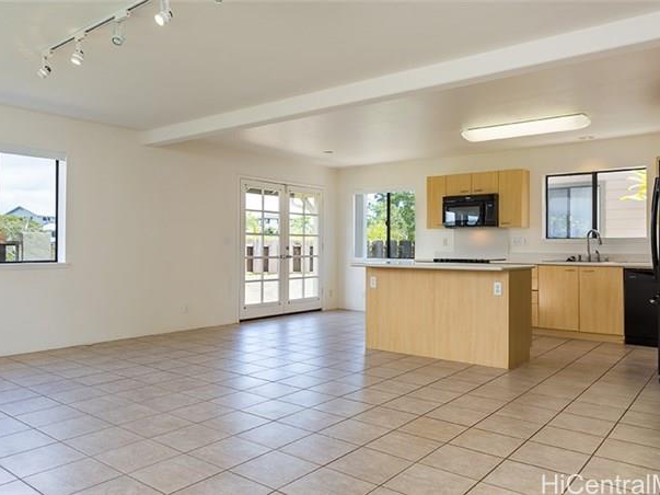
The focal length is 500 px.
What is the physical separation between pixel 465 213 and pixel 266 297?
329 centimetres

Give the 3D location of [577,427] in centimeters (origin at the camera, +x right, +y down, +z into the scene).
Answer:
(154, 112, 313)

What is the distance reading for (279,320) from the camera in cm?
773

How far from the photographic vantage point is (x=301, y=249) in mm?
8564

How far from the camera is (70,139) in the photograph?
18.5 feet

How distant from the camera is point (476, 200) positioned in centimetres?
709

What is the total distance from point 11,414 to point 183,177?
400 cm

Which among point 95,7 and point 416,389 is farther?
point 416,389

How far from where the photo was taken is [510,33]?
10.8 ft

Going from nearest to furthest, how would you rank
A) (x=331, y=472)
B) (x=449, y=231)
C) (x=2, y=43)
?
(x=331, y=472)
(x=2, y=43)
(x=449, y=231)

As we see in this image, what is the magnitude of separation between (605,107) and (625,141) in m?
1.69

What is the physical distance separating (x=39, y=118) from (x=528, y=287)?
5.45 m

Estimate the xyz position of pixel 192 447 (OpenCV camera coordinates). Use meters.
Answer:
(-0.77, 1.11, 2.82)

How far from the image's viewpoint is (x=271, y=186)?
803cm

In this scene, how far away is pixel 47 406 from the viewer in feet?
11.6

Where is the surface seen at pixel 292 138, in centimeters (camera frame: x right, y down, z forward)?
(-48, -140, 649)

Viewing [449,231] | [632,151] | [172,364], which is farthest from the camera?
[449,231]

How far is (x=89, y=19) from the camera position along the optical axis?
3165 millimetres

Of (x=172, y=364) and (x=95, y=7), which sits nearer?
(x=95, y=7)

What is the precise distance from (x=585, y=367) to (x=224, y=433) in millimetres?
3496

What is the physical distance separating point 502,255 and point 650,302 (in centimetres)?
198

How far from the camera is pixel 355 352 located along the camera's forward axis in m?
5.40

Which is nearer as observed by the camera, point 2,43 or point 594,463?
point 594,463
